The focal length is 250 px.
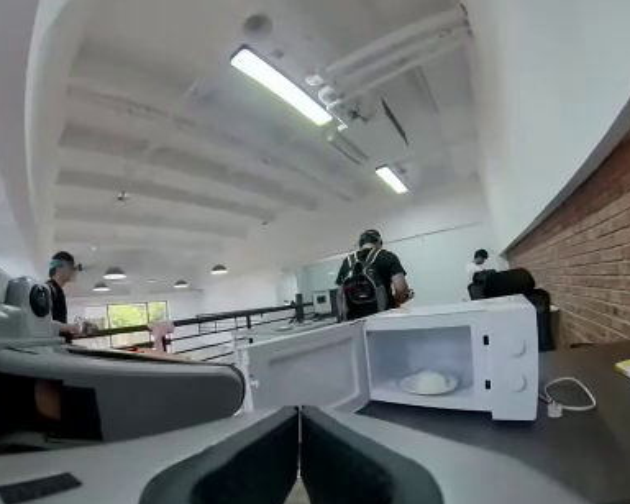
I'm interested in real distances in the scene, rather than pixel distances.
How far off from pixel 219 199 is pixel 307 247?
2.16 meters

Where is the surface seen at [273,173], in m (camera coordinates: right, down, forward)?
(-0.744, -1.439, 4.416)

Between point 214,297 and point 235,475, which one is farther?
point 214,297

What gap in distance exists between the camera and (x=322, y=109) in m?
2.24

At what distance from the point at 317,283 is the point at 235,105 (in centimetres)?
374.3

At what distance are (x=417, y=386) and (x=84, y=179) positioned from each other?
4527mm

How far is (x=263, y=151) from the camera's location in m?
3.63

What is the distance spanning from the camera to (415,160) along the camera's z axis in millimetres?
3872

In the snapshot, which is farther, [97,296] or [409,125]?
[97,296]

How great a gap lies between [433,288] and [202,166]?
464.0 centimetres

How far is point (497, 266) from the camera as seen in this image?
378.8 cm

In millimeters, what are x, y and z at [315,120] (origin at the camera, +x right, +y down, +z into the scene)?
(17, -1332, 2407)

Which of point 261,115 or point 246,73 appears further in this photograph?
point 261,115

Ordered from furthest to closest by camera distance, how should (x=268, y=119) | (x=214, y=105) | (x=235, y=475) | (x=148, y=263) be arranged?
(x=148, y=263) → (x=268, y=119) → (x=214, y=105) → (x=235, y=475)

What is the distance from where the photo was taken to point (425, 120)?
295.1 cm

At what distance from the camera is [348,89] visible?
2.01 meters

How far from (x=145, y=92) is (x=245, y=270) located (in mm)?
4086

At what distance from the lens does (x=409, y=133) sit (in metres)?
3.22

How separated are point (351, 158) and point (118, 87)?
277.3 cm

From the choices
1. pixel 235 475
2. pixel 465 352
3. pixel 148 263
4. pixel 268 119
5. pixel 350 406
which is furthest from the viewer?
pixel 148 263

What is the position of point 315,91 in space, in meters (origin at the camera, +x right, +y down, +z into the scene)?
(0.020, -1.462, 2.092)

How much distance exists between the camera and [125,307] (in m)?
4.59

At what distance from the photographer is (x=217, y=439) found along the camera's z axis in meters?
0.06
